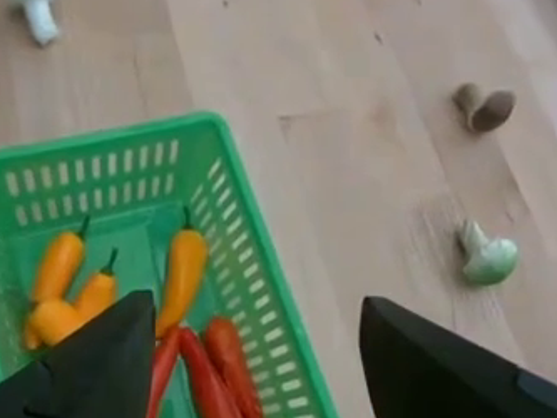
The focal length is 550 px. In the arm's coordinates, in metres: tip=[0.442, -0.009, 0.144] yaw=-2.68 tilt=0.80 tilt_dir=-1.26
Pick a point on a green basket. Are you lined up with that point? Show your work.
Green basket: at (121, 176)
Spot straight below the gripper: (188, 398)
Error right in the picture ≈ -0.035 m
Error up in the picture ≈ 0.091 m
Picture right, in the arm's axes = (cos(yaw), sin(yaw)) = (cos(-2.68), sin(-2.68)) = (-0.895, -0.445)
Picture up, in the arm's axes = (-sin(yaw), cos(yaw)) = (0.445, -0.895)
Move = error right × picture right + error up × picture up = -0.035 × (-0.895, -0.445) + 0.091 × (0.445, -0.895) = (0.072, -0.066) m
Target = tip + move = (0.442, -0.009) + (0.072, -0.066) = (0.514, -0.075) m
Length of the move = √(0.072² + (-0.066)²) = 0.098 m
Lined up (within 0.02 m)? 0.098 ≥ 0.02, so no
